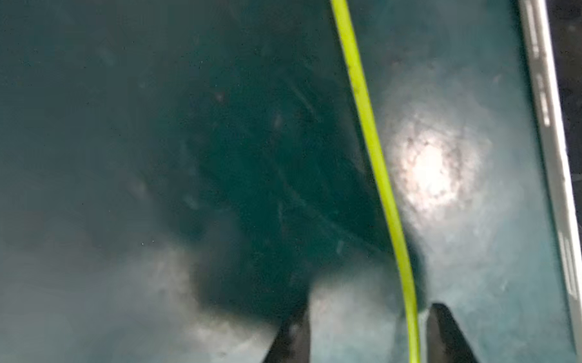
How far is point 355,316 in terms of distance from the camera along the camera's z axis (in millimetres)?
107

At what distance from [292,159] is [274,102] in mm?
12

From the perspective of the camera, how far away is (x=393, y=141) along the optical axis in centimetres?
8.7

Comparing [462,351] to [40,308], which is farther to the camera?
[40,308]

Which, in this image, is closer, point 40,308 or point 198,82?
point 198,82

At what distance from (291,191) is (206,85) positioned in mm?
26

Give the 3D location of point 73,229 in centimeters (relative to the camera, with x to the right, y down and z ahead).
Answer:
(-4.0, 0.7, 9.4)

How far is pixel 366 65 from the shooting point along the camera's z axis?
0.260 feet

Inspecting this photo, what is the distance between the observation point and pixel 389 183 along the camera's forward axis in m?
0.089

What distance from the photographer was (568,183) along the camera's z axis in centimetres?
8.6

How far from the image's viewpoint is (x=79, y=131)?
85 millimetres

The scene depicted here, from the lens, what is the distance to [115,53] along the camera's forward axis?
7.8 cm

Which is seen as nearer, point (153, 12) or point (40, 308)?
point (153, 12)

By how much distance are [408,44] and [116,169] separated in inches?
2.30

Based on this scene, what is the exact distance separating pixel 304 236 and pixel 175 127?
0.110 feet

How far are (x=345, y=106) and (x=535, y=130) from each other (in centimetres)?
4.2

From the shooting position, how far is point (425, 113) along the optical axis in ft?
0.275

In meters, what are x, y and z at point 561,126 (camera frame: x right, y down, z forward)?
(0.055, -0.010, 0.080)

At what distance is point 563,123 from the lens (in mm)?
81

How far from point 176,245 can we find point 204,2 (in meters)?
0.046

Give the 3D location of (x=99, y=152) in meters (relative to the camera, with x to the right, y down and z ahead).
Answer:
(-0.034, -0.006, 0.087)
